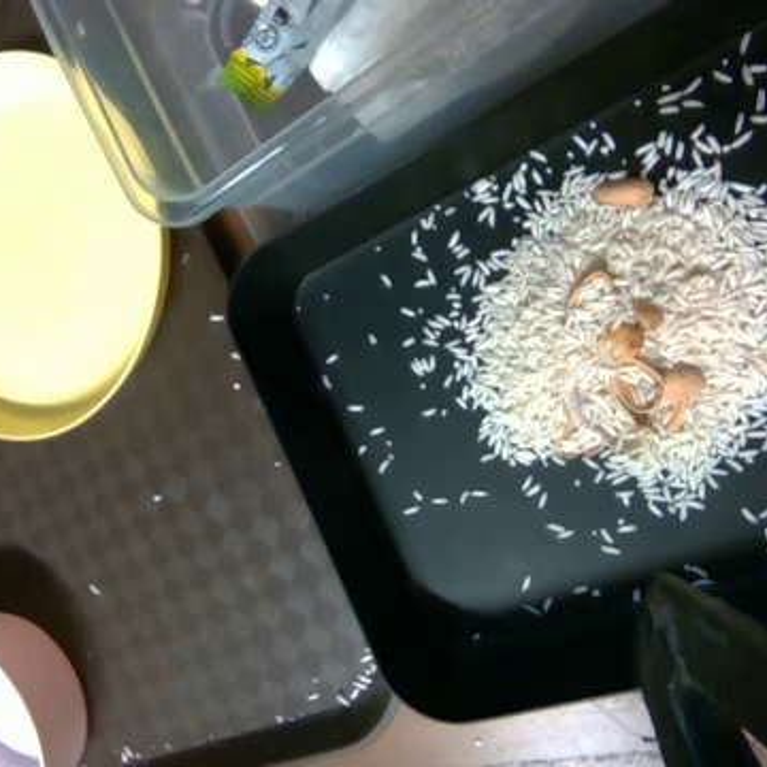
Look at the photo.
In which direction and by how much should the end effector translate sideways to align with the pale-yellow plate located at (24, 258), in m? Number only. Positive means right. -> -0.135
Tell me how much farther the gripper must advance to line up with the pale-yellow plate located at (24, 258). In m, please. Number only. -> 0.272
